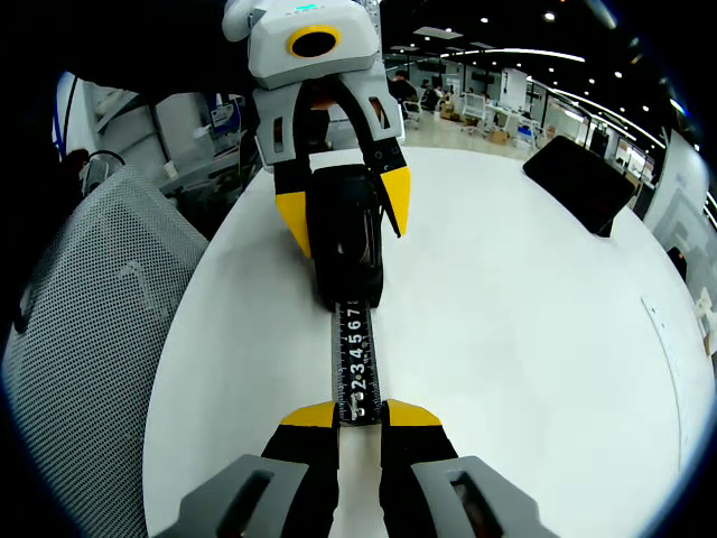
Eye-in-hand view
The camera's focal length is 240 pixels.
Of the spot at (x=287, y=331) and the spot at (x=447, y=165), the more remote from the camera is the spot at (x=447, y=165).
distance from the spot at (x=447, y=165) to the spot at (x=445, y=333) is roughly 34.9 cm
Going straight from the spot at (x=241, y=448) to the spot at (x=287, y=331) covers 9.3 cm.
Looking at the spot at (x=342, y=473) and the spot at (x=409, y=279), the camera sits closer to the spot at (x=342, y=473).
The camera is separated from the spot at (x=445, y=333) by 15.6 cm.
